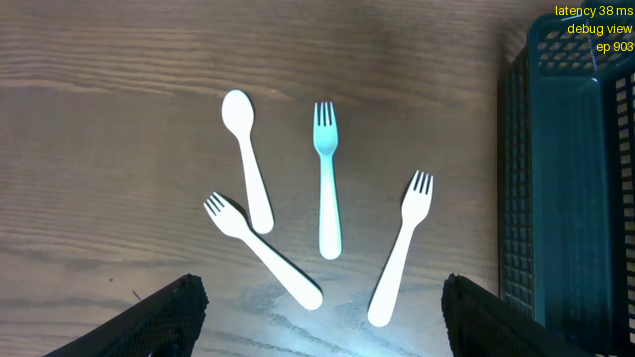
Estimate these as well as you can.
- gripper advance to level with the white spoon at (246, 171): 24.2 centimeters
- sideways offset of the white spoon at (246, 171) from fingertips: left: 7.9 centimeters
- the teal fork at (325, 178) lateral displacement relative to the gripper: right: 0.6 centimeters
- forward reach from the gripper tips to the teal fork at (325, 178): 23.2 centimeters
